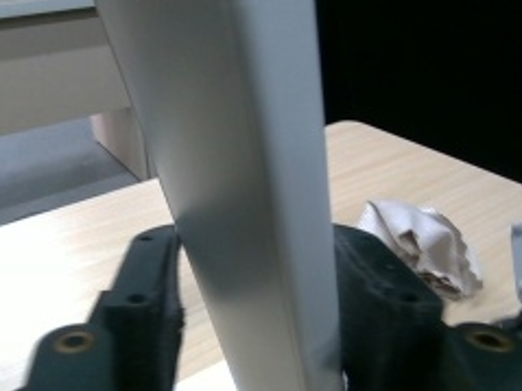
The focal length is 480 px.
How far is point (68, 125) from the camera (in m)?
2.536
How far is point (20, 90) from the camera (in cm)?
151.8
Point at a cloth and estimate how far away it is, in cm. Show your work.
Location: (416, 230)
Edges: (378, 201), (480, 288)
Size in the image = √((480 - 378)² + (288 - 201)²) = 134 px
Physical size ≈ 10.8 cm
Distance from the camera = focal length × physical size / size in the image = 480 × 10.8 / 134 = 38.7 cm
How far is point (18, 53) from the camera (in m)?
1.456
